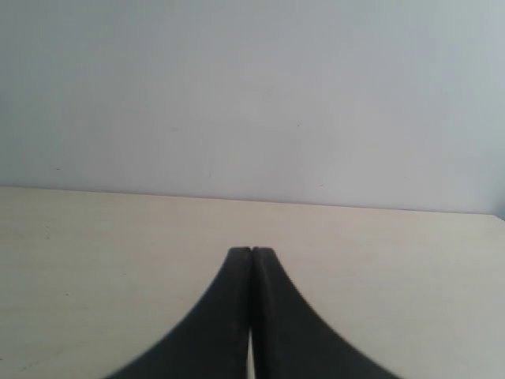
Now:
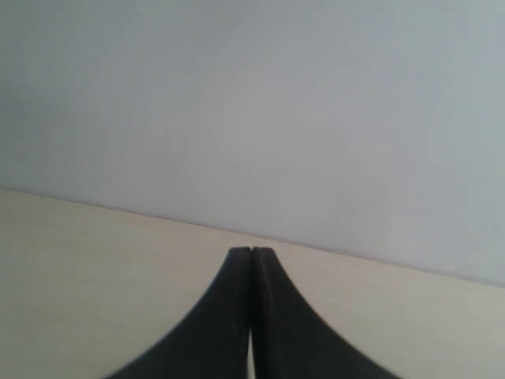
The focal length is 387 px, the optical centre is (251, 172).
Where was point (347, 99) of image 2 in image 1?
[279, 47]
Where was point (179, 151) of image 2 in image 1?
[109, 120]
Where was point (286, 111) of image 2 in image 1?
[217, 66]
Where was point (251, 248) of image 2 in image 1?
on the gripper
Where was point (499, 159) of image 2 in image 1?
[428, 93]
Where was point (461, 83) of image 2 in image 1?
[387, 21]
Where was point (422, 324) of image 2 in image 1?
[369, 258]
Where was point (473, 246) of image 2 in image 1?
[411, 180]
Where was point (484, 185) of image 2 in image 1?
[417, 120]
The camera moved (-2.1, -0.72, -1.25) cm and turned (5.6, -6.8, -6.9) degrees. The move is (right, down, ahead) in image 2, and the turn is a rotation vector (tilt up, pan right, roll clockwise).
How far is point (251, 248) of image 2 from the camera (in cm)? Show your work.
Match in image 1: it moves with the camera, so can't triangulate
Depth ≈ 70.9 cm
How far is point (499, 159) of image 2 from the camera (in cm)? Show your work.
Match in image 1: (428, 93)
Lens distortion: small
Without the rotation = (428, 93) rotated by (-5.6, 6.8, 6.9) degrees = (491, 154)
Disparity in x = 491 - 499 = -8 px, too small to triangulate
Depth ≈ 75.0 cm
